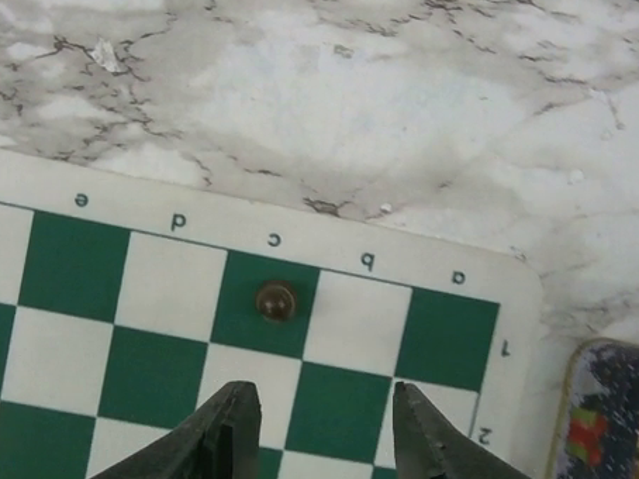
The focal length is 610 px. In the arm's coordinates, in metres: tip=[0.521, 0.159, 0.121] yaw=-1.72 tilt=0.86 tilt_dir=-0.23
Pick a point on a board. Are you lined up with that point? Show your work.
Board: at (4, 317)
Going straight down, the gripper lands at: (312, 361)
Error right in the picture ≈ -0.118 m
Error up in the picture ≈ 0.019 m
Picture right, in the arm's axes = (cos(yaw), sin(yaw)) = (cos(-1.72), sin(-1.72)) = (-0.149, -0.989)
Picture up, in the arm's axes = (-sin(yaw), cos(yaw)) = (0.989, -0.149)
Move = error right · picture right + error up · picture up = -0.118 · (-0.149, -0.989) + 0.019 · (0.989, -0.149) = (0.036, 0.114) m
Goal = tip + move = (0.521, 0.159) + (0.036, 0.114) = (0.557, 0.273) m
Length of the move = √(0.036² + 0.114²) = 0.120 m
Lined up (within 0.02 m)? 0.120 ≥ 0.02, so no
